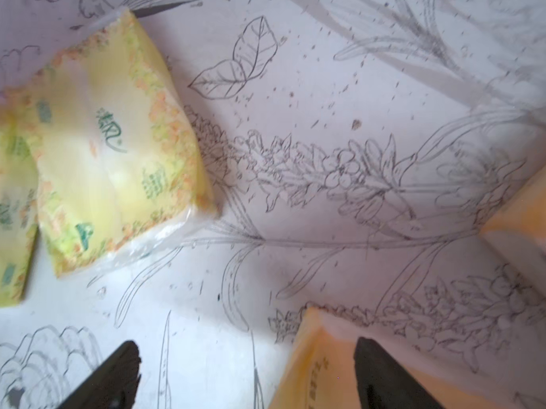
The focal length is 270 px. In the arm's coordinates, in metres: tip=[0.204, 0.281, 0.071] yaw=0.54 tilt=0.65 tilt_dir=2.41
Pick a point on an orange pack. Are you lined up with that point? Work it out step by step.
Orange pack: pixel (319, 383)
Spot straight below the gripper: (272, 313)
Error right in the image ~ 0.025 m
Error up in the image ~ -0.015 m
Image right, in the arm's axes = (cos(yaw), sin(yaw)) = (cos(0.54), sin(0.54)) = (0.858, 0.514)
Image up, in the arm's axes = (-sin(yaw), cos(yaw)) = (-0.514, 0.858)
Move = error right * image right + error up * image up = 0.025 * (0.858, 0.514) + (-0.015) * (-0.514, 0.858) = (0.029, 0.000) m
Target = tip + move = (0.204, 0.281) + (0.029, 0.000) = (0.233, 0.281) m
Length of the move = sqrt(0.029**2 + 0.000**2) = 0.029 m
Lined up (within 0.02 m)? 0.029 >= 0.02, so no
